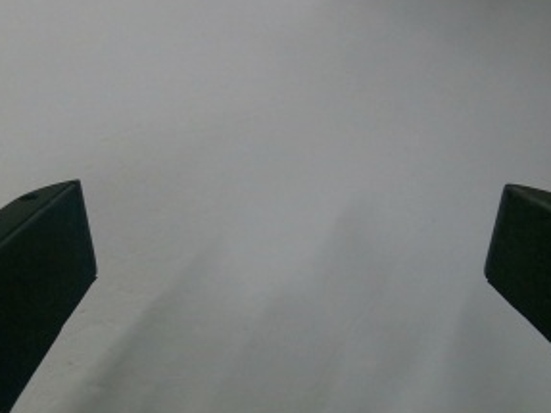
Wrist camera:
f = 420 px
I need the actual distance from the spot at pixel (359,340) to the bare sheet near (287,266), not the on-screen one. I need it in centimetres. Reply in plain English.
The direct distance between the spot at pixel (359,340) and the bare sheet near (287,266) works out to 3.3 cm.
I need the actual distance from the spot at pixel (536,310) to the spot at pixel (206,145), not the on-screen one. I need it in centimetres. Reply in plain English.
The direct distance between the spot at pixel (536,310) and the spot at pixel (206,145) works out to 12.2 cm.
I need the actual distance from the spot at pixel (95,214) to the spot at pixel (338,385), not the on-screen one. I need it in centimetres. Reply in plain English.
The direct distance between the spot at pixel (95,214) and the spot at pixel (338,385) works out to 9.7 cm.
